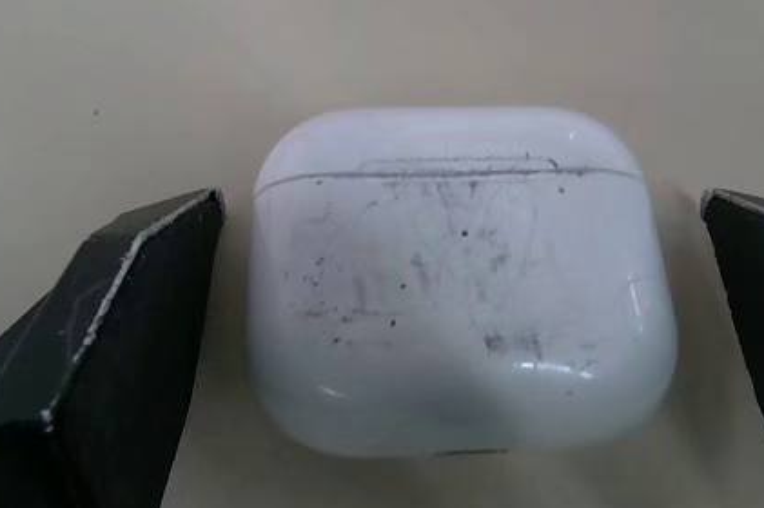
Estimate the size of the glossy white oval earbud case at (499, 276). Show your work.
Physical size ≈ 5.0 cm
Endpoints: (250, 290), (663, 268)
Size in pixels = √((663 - 250)² + (290 - 268)²) = 414 px
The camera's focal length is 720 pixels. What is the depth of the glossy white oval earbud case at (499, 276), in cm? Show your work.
Distance from the camera = focal length × physical size / size in pixels = 720 × 5.0 / 414 = 8.7 cm
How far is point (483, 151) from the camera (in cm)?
8.9
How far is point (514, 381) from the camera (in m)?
0.077
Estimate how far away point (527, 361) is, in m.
0.078
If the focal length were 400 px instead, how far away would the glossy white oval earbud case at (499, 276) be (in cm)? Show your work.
Distance from the camera = focal length × physical size / size in pixels = 400 × 5.0 / 414 = 4.8 cm
